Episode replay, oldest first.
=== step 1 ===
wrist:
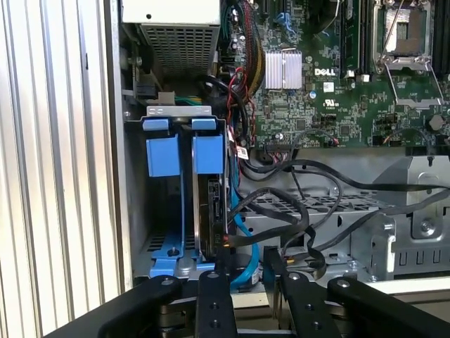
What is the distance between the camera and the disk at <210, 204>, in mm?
That's 205 mm.
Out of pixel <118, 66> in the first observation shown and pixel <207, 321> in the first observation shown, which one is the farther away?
The farther one is pixel <118, 66> in the first observation shown.
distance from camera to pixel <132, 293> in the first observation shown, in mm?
100 mm, roughly.
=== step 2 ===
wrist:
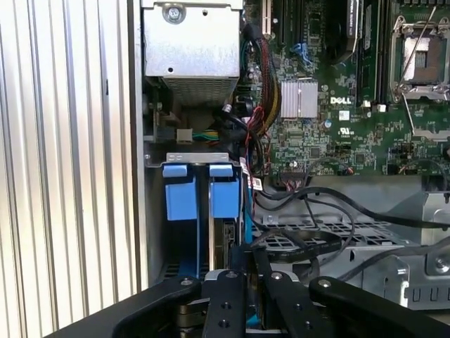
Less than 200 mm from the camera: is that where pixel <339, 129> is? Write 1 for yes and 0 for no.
0
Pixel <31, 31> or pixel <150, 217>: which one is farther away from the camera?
My answer is pixel <31, 31>.
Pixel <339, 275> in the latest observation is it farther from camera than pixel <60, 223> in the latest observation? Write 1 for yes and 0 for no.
0
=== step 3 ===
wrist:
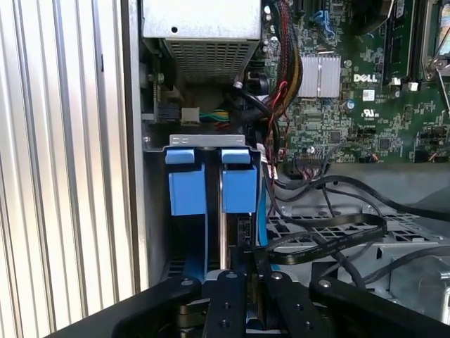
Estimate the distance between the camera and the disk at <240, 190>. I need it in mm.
I'd estimate 168 mm.
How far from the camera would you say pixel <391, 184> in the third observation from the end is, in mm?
It's about 296 mm away.
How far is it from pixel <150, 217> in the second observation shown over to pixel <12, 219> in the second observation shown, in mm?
Around 244 mm, point to point.
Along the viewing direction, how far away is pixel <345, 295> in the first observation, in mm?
Roughly 99 mm.
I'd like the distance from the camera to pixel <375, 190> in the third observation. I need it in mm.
Close to 323 mm.
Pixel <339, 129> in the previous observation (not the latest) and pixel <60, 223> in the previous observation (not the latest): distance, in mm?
My estimate is 365 mm.
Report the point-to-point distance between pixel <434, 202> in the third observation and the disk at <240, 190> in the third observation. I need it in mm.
Roughly 221 mm.
